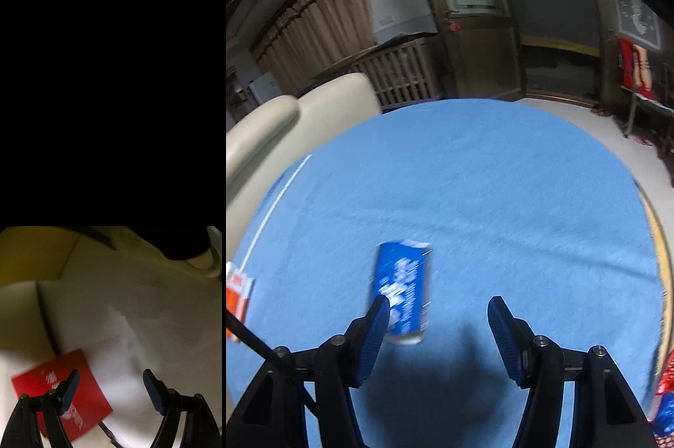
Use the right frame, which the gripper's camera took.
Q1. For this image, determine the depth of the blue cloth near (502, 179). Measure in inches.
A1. Maybe 11.2 in.

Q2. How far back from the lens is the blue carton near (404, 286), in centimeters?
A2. Depth: 17.3 cm.

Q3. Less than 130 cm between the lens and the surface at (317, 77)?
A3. No.

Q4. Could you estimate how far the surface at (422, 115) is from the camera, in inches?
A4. Looks like 19.2 in.

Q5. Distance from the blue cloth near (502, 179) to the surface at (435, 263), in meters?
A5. They're about 0.149 m apart.

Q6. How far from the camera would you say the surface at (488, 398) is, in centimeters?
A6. Maybe 13.1 cm.

